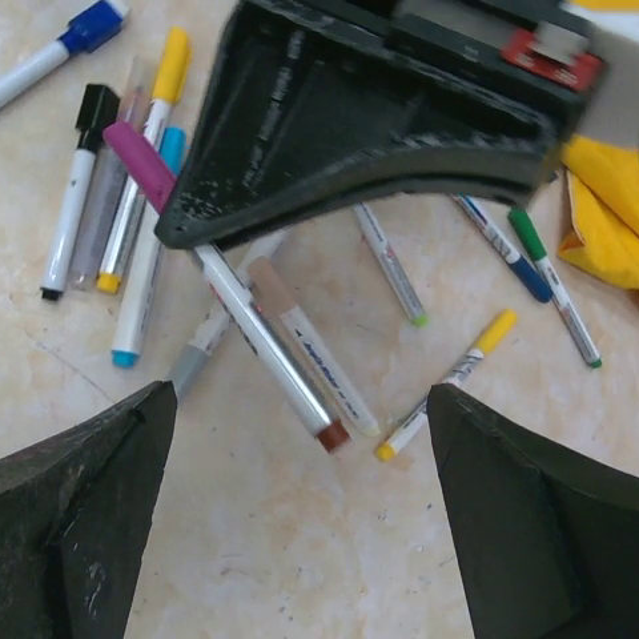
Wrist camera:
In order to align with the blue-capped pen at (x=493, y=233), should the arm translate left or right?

right

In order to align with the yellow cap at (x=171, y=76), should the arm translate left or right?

left

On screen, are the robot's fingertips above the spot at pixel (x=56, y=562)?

yes

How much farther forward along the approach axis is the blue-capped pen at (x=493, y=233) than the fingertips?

19.8 centimeters

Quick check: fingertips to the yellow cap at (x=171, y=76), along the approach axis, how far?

18.6 centimeters

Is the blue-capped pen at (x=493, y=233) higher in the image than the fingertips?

yes

